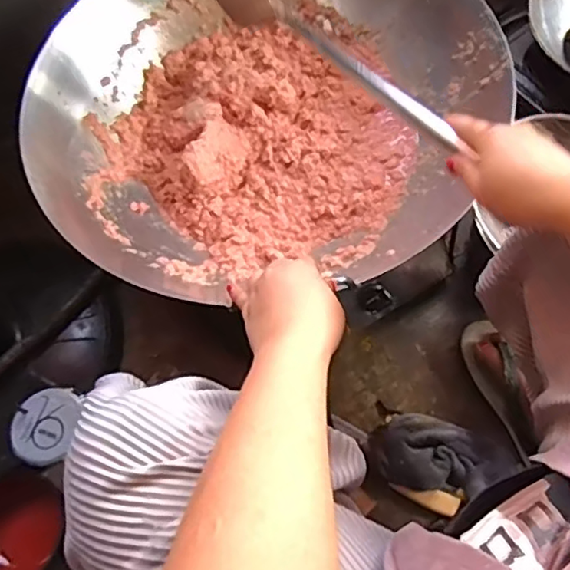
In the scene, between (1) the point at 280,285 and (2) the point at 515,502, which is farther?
(1) the point at 280,285

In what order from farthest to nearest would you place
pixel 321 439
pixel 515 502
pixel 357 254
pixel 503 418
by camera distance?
1. pixel 503 418
2. pixel 357 254
3. pixel 321 439
4. pixel 515 502

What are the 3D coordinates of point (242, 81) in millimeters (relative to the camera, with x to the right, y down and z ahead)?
(-59, -285, 825)

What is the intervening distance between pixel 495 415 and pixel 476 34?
1.686 feet

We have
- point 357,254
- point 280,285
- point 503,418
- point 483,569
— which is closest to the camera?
point 483,569

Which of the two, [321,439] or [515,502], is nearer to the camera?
[515,502]

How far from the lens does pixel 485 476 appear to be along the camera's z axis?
78.8 centimetres

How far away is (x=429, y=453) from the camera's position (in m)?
0.792

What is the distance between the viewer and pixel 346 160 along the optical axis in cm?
79.4

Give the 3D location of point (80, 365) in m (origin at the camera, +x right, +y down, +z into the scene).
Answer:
(-0.302, 0.118, 0.913)

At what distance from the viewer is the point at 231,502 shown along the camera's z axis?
1.070 feet

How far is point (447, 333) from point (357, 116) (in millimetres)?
349

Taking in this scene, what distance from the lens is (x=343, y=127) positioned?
81.4cm

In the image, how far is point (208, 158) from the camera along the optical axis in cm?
77.9

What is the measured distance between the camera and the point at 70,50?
2.641ft

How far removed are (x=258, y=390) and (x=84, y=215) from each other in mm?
423

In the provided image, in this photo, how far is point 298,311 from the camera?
436 millimetres

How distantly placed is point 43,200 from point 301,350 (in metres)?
0.426

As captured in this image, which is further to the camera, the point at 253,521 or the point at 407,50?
the point at 407,50

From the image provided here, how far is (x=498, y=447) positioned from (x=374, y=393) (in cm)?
18.2

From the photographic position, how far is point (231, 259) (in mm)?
744

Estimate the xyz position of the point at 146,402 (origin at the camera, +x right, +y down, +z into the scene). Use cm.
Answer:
(-9.5, 8.1, 42.3)

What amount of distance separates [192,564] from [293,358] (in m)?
0.141
